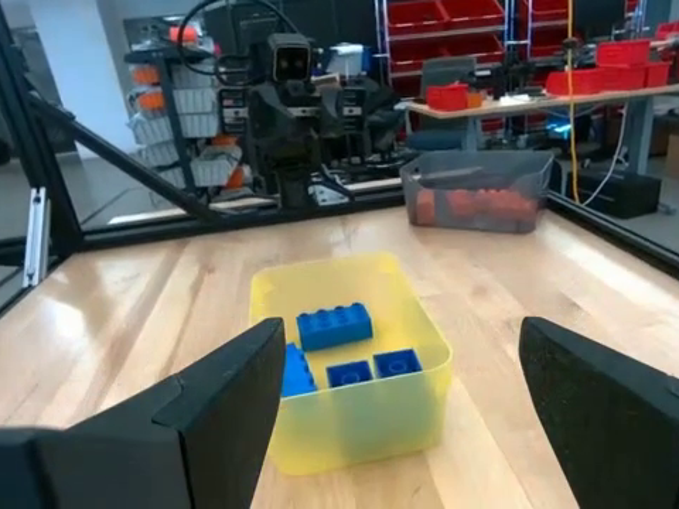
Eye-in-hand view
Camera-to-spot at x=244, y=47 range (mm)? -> Its depth is about 585 mm.
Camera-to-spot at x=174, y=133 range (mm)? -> Its depth is about 2463 mm.
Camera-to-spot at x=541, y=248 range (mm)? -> Its depth is about 535 mm.
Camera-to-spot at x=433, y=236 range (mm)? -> Its depth is about 609 mm.
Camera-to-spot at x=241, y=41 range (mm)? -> Its depth is about 583 mm.
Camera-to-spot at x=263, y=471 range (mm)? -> Its depth is about 286 mm.
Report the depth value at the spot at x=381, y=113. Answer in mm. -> 3581 mm or so.
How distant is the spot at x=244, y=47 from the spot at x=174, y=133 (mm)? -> It comes to 2059 mm.
